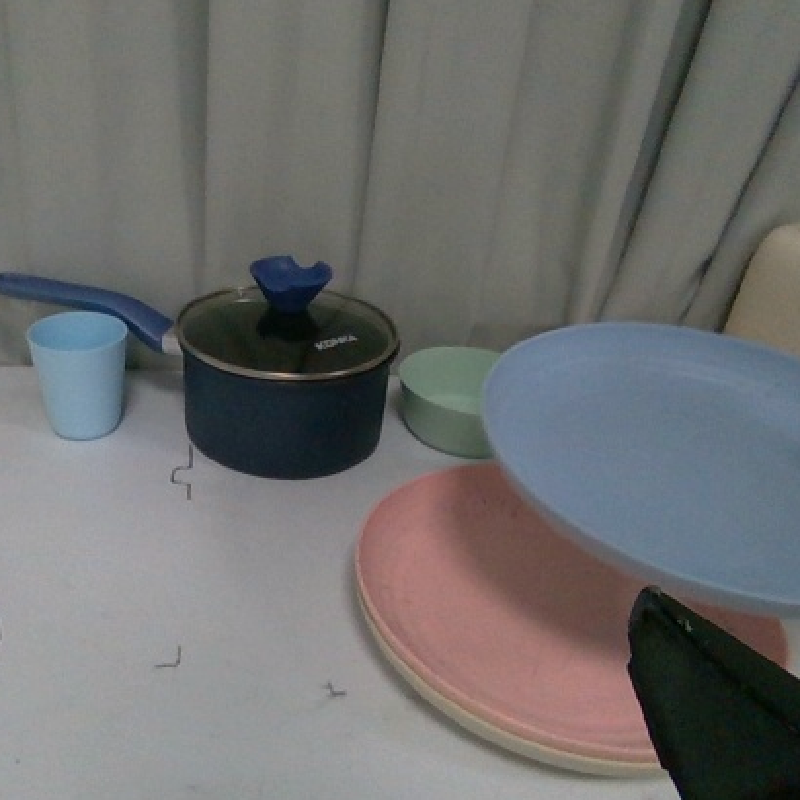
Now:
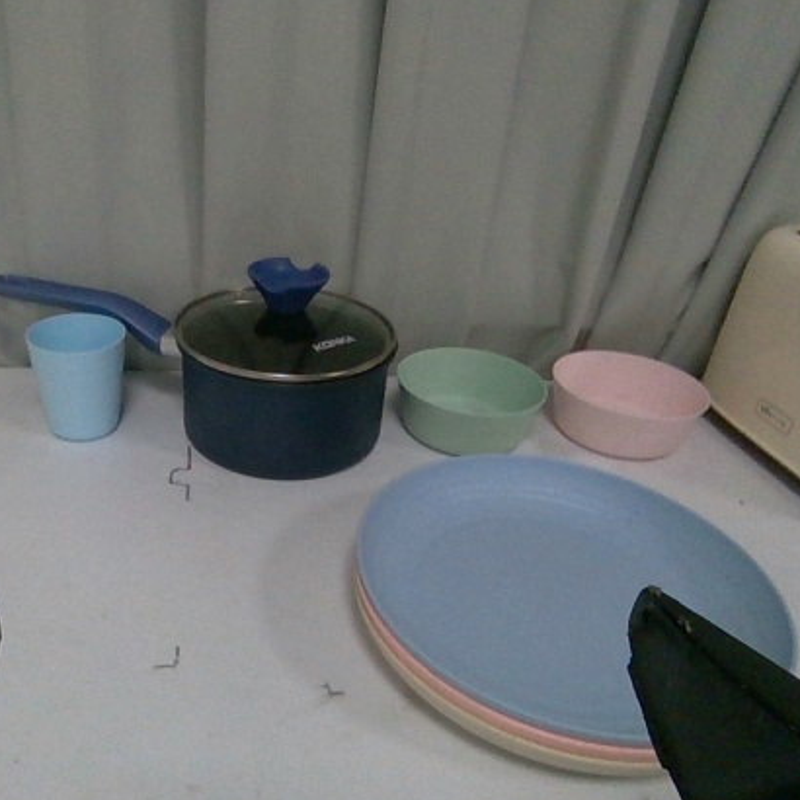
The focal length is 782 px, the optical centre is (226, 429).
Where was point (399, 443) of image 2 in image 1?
[400, 443]
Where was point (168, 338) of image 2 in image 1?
[170, 337]
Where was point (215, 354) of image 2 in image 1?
[217, 352]
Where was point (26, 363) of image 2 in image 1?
[27, 362]
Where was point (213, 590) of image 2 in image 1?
[215, 589]
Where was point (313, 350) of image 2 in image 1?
[315, 349]
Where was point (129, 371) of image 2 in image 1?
[131, 370]
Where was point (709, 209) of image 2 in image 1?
[712, 208]
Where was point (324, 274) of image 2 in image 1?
[326, 272]
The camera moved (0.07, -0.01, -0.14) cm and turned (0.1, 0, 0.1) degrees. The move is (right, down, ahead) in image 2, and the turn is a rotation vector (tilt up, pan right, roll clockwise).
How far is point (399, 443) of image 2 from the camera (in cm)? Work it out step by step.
Match in image 1: (400, 443)
Lens distortion: small
With the camera's turn undone = (400, 443) rotated by (-0.1, 0, -0.1) degrees = (400, 444)
Shift in x = 400 - 399 = 1 px, too small to triangulate
Depth by eye ~ 63.2 cm
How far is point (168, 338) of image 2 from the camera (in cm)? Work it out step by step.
Match in image 1: (170, 337)
Lens distortion: small
With the camera's turn undone = (170, 337) rotated by (-0.1, 0, -0.1) degrees = (170, 338)
Shift in x = 170 - 168 = 2 px, too small to triangulate
Depth by eye ~ 61.6 cm
